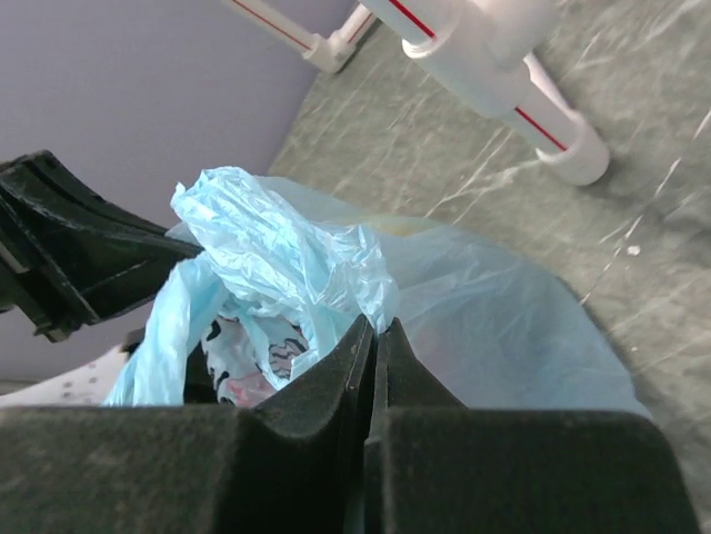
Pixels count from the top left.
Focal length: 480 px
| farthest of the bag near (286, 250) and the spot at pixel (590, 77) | the spot at pixel (590, 77) |
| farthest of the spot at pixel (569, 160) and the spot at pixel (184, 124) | the spot at pixel (184, 124) |
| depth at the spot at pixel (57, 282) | 12 inches |
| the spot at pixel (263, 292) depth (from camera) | 7 inches |
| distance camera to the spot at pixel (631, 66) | 12 inches |
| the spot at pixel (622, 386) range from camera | 10 inches |
